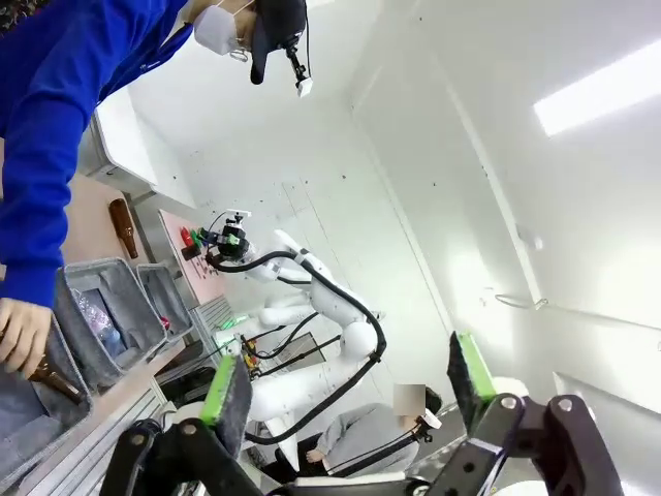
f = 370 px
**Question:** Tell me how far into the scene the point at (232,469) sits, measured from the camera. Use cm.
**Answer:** 7.9

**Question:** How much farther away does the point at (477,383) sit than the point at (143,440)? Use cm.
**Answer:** 2.5

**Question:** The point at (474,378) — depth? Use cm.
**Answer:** 11.2

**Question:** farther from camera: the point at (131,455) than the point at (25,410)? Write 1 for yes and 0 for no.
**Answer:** 0

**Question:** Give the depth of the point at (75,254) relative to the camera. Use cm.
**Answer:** 56.2

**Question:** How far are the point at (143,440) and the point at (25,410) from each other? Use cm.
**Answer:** 40.0

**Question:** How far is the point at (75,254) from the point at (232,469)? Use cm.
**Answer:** 65.0

